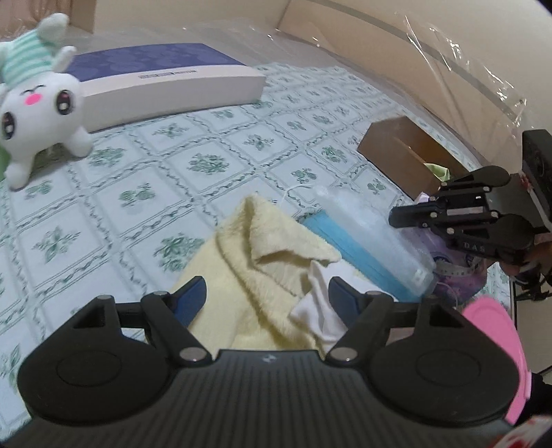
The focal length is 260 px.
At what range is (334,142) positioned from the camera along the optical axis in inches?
17.47

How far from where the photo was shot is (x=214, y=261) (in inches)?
8.29

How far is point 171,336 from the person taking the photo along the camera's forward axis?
0.07 metres

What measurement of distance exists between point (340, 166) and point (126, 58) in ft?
1.45

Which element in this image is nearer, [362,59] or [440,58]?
[440,58]

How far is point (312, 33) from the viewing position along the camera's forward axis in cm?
133.9

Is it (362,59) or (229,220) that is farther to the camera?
(362,59)

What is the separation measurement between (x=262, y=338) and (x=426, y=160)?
58.2cm

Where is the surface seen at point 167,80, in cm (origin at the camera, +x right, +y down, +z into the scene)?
(-15.1, -20.5, 32.2)

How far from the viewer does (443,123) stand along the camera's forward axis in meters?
1.09

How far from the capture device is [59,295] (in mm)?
156

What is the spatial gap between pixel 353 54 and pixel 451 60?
1.944ft

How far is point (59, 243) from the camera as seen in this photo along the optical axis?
184mm

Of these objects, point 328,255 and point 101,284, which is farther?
point 328,255

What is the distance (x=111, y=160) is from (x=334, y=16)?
1.63m

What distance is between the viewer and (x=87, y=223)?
20.8 cm

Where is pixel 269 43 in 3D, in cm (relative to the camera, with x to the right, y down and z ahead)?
(0.2, -75.7, 93.2)

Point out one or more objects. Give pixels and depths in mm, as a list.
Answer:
- cardboard box (407, 155): 382 mm
- yellow towel (255, 262): 206 mm
